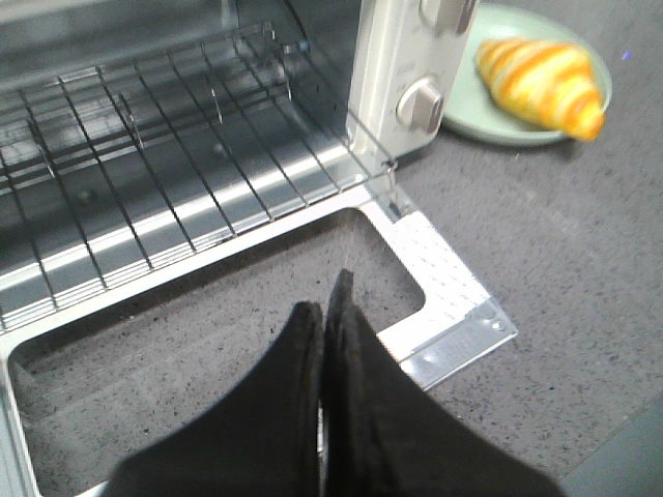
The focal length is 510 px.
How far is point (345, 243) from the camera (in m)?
0.369
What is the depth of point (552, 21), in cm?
58.3
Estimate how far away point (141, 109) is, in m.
0.406
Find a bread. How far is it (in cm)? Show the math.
Location: (541, 84)
Opposite edges: (482, 81), (601, 95)
Apparent size = sqrt((601 - 482)^2 + (95 - 81)^2) = 120 px
Physical size ≈ 9.9 cm
Depth = focal length * physical size / apparent size = 510 * 9.9 / 120 = 42.1 cm
